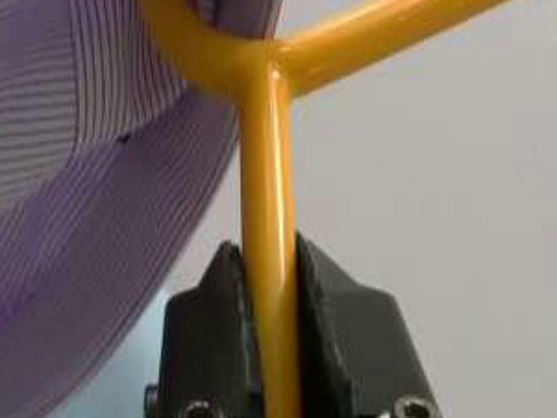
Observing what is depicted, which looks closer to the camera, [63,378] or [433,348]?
[63,378]

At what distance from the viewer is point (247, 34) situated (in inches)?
5.70

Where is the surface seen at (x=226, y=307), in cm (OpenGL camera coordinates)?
(-1.0, -1.4, -10.9)

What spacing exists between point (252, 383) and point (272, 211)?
35 millimetres

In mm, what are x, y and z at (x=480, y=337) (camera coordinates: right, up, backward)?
(185, -91, -580)

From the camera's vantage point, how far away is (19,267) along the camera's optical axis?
160mm

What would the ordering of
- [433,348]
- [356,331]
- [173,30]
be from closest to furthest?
[356,331], [173,30], [433,348]

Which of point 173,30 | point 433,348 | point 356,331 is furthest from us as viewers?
point 433,348

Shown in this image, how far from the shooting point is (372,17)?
0.454ft

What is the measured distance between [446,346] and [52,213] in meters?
0.485

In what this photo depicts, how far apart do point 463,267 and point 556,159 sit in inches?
4.45

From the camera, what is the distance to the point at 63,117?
144 millimetres

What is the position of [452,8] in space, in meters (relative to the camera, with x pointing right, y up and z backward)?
(0.038, 0.033, -0.144)

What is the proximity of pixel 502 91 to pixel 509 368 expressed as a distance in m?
0.200

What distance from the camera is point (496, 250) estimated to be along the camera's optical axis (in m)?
0.594

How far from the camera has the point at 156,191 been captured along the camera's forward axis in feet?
0.518

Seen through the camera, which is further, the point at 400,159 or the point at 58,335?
the point at 400,159

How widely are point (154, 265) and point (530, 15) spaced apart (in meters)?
0.566

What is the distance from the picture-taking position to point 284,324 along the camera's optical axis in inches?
4.53

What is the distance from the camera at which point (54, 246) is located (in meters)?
0.161

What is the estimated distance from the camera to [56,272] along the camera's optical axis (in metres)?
0.161

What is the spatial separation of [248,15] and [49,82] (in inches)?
1.94

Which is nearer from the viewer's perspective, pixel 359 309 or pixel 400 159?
pixel 359 309
